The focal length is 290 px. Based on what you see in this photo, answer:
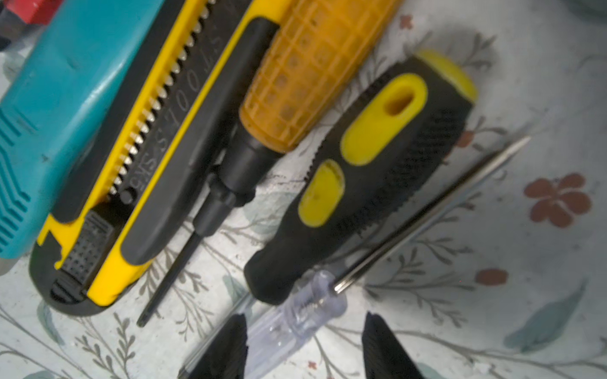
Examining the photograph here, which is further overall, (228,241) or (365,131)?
(228,241)

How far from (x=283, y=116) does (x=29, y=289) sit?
0.16m

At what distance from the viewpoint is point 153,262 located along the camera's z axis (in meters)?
0.12

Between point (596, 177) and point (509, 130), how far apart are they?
27 mm

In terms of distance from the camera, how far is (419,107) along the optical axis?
0.194ft

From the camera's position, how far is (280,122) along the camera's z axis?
0.07m

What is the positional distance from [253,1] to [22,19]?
79mm

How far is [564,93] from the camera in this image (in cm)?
7.4

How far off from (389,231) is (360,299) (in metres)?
0.03

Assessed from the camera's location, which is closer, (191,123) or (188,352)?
(191,123)

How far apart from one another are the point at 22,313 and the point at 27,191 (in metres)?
0.09

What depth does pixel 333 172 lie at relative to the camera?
69 millimetres

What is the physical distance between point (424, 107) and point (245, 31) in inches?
1.88

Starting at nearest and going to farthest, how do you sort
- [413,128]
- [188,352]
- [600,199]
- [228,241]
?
[413,128], [600,199], [228,241], [188,352]

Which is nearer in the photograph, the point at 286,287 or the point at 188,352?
the point at 286,287

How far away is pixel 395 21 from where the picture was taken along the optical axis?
0.250ft

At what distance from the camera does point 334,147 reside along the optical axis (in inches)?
2.72

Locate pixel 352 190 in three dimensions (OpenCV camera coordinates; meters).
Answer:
(0.011, 0.000, 0.069)

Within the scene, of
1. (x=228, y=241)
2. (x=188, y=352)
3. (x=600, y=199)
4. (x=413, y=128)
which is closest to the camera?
(x=413, y=128)

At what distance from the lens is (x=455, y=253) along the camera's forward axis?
9.5 cm

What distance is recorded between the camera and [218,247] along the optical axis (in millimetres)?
114

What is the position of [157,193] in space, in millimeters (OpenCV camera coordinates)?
(-46, 1, 92)

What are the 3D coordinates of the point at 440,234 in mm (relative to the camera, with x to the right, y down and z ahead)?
(44, 13, 94)
